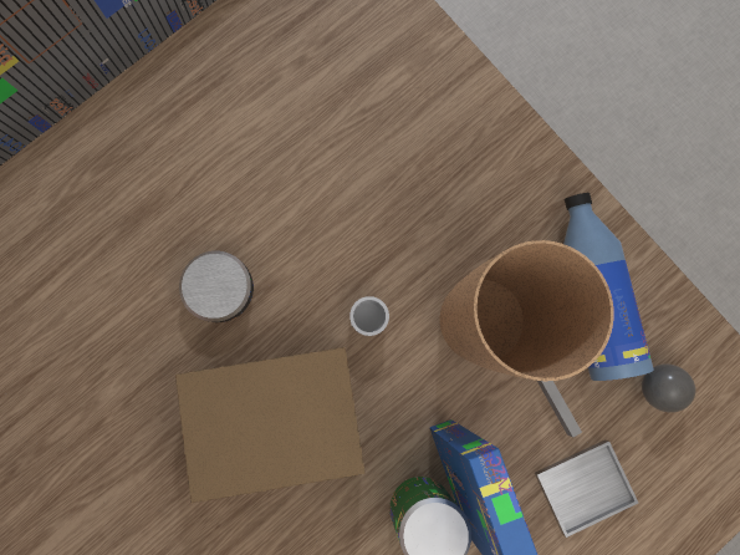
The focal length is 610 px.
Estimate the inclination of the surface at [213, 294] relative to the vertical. Roughly 90 degrees.
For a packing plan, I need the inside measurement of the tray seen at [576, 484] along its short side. Roughly 7 cm.
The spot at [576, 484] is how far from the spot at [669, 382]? Roughly 16 cm.
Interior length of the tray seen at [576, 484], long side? Roughly 9 cm.
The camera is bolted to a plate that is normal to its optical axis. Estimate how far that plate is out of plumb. Roughly 83 degrees.
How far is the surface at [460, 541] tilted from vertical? Roughly 88 degrees.
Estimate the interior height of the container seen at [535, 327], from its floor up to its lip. Roughly 22 cm.
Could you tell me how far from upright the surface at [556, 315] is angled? Roughly 3 degrees.
